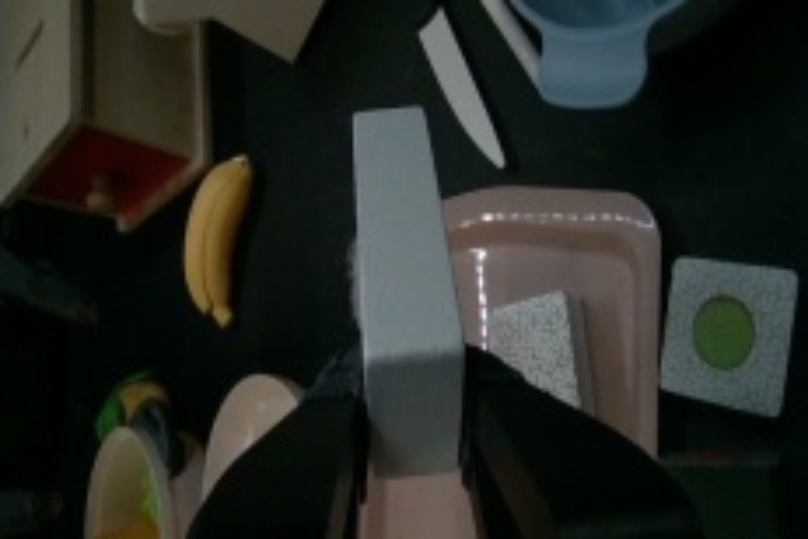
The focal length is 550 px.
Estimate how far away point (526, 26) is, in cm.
26.3
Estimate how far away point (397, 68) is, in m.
0.32
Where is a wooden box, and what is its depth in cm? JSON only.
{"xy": [89, 68], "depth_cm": 37.9}
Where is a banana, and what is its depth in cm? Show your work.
Pixel: (222, 236)
Opposite edges: (188, 234), (233, 241)
Span in the image = sqrt((233 - 188)^2 + (241 - 234)^2) = 46 px
Real span: about 3.2 cm
Distance from the camera = focal length * real span / span in the image = 550 * 3.2 / 46 = 38.3 cm
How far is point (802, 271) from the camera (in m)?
0.19
